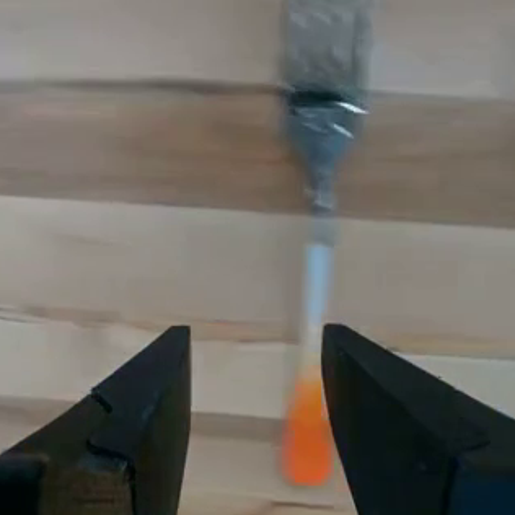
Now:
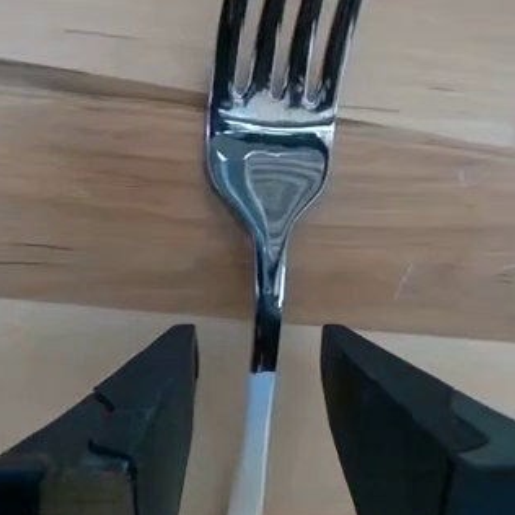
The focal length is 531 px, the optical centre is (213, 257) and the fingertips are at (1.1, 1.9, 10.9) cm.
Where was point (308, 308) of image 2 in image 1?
[352, 209]
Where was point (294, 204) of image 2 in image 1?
[337, 149]
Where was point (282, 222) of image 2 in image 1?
[331, 157]
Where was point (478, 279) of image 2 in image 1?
[474, 185]
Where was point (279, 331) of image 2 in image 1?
[332, 222]
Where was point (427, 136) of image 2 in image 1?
[434, 96]
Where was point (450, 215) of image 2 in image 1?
[451, 145]
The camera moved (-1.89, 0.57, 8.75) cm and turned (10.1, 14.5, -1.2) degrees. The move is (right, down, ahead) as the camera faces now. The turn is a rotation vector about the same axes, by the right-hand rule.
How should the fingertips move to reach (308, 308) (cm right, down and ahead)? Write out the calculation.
Match in image 1: (352, 209)
Lens distortion: small
With the camera's turn undone = (352, 209) rotated by (-10.1, -14.5, 1.2) degrees = (214, 305)
Parallax in x = 214 - 308 = -94 px
Pixels from centre = 214 - 213 = 1 px
Depth = (focal length · move right - pixels from centre · move ahead) / parallax = (531 · (-1.89) - 1 · 8.75) / (-94) = (-1003.59 - 8.75) / (-94) = -1012.34 / (-94) = 10.8 cm
Right of the camera = (x - centre x) · depth / focal length = (308 - 213) · 10.8 / 531 = 1.9 cm
Down from the camera = (y - centre y) · depth / focal length = (308 - 257) · 10.8 / 531 = 1.0 cm
From the fingertips = (right, down, depth) - fingertips = (1.9, 1.0, 10.8) - (1.1, 1.9, 10.9) = (0.8, -0.9, -0.1) cm
Would closing now pinch that exact spot? yes
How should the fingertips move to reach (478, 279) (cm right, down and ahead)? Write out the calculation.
Match in image 1: (474, 185)
Lens distortion: small
With the camera's turn undone = (474, 185) rotated by (-10.1, -14.5, 1.2) degrees = (322, 285)
Parallax in x = 322 - 478 = -156 px
Pixels from centre = 322 - 213 = 109 px
Depth = (focal length · move right - pixels from centre · move ahead) / parallax = (531 · (-1.89) - 109 · 8.75) / (-156) = (-1003.59 - 953.75) / (-156) = -1957.34 / (-156) = 12.5 cm
Right of the camera = (x - centre x) · depth / focal length = (478 - 213) · 12.5 / 531 = 6.2 cm
Down from the camera = (y - centre y) · depth / focal length = (279 - 257) · 12.5 / 531 = 0.5 cm
From the fingertips = (right, down, depth) - fingertips = (6.2, 0.5, 12.5) - (1.1, 1.9, 10.9) = (5.1, -1.4, 1.6) cm
Would closing now pinch that exact spot? no
